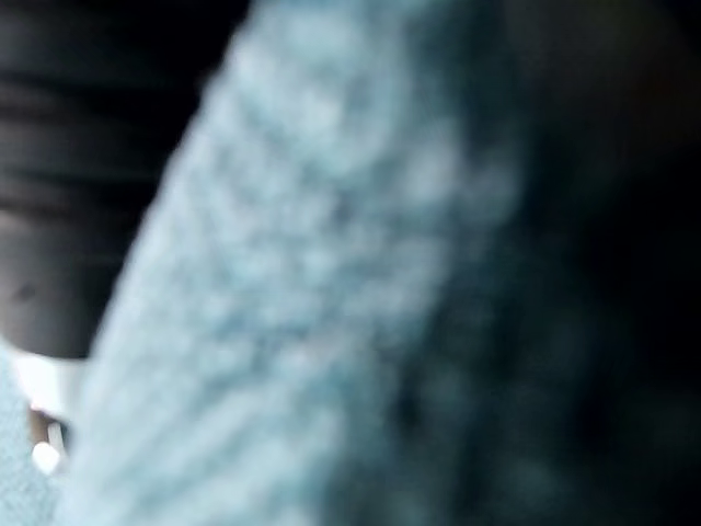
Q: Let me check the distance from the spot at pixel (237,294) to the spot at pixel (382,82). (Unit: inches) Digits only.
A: 2
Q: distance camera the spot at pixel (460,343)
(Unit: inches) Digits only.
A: 2
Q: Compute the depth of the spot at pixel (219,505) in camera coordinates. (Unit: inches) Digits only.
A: 2
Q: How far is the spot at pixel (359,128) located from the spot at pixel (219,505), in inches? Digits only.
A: 3
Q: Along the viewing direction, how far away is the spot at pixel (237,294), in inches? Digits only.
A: 3
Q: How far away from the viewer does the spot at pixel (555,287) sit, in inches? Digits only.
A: 2
